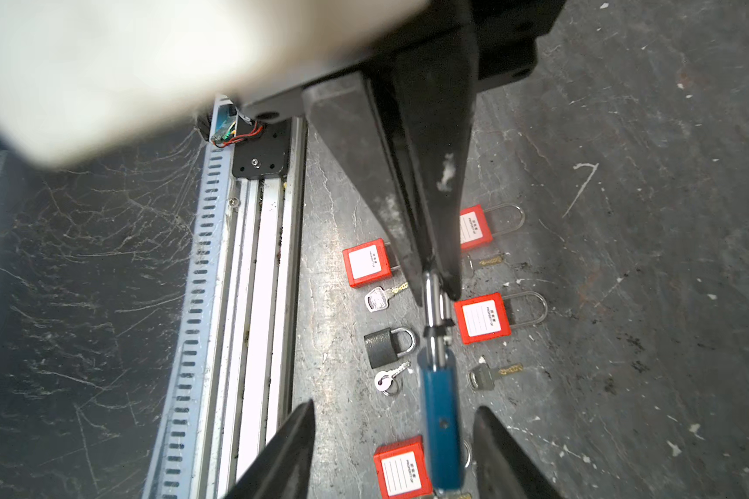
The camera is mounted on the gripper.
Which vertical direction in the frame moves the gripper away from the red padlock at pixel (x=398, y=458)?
up
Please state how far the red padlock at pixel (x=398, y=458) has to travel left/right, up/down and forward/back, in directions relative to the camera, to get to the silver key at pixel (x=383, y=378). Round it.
1 centimeter left, 5 centimeters up, 3 centimeters forward
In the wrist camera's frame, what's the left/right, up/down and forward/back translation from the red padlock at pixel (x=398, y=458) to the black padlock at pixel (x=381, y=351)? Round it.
2 centimeters left, 8 centimeters up, 3 centimeters forward
